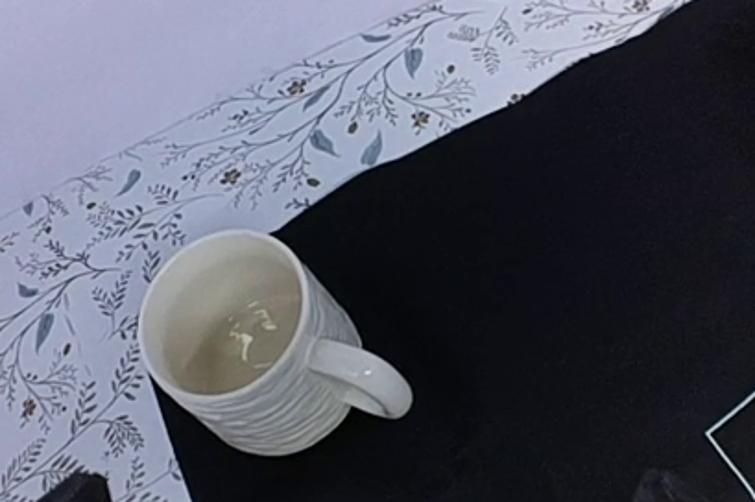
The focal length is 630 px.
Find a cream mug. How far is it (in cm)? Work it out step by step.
Pixel: (248, 344)
Edges: (172, 257), (327, 433)
Apparent size = √((327 - 172)² + (433 - 257)²) = 235 px
Physical size ≈ 12.1 cm
Distance = focal length × physical size / apparent size = 630 × 12.1 / 235 = 32.4 cm
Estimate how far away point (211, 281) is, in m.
0.322
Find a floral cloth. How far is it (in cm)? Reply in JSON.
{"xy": [41, 392], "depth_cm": 37.9}
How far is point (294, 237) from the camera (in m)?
0.402
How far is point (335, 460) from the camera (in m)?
0.312
